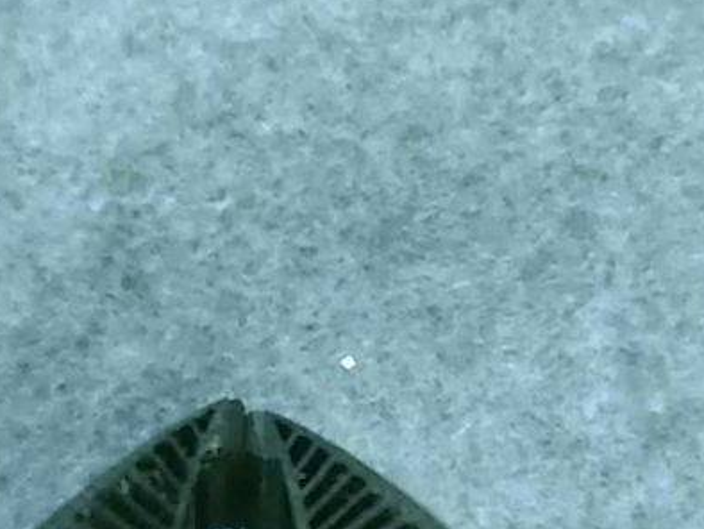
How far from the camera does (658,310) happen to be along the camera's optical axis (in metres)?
0.14

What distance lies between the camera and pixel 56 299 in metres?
0.13

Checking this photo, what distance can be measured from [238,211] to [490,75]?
0.05 meters

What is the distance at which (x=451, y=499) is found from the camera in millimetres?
130

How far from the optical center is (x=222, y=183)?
13.6 cm

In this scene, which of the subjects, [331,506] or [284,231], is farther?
[284,231]

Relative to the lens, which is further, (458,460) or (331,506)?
(458,460)

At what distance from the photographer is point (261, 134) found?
0.452 feet

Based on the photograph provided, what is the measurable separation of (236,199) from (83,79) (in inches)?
1.32

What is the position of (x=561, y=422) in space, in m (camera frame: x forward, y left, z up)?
(0.134, -0.034, -0.026)

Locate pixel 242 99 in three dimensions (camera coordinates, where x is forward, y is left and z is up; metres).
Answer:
(0.139, 0.019, 0.028)

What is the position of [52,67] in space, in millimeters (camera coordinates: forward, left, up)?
(136, 51, 34)

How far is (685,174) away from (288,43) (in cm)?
7.3

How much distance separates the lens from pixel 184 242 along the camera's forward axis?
133 millimetres

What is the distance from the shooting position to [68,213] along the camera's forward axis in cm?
13.2

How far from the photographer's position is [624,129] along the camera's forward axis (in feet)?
0.47

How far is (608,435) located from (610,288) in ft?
0.08

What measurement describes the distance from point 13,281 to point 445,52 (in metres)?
0.08

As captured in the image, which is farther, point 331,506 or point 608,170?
point 608,170

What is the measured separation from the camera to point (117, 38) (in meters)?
0.14

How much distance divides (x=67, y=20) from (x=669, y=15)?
0.350 feet
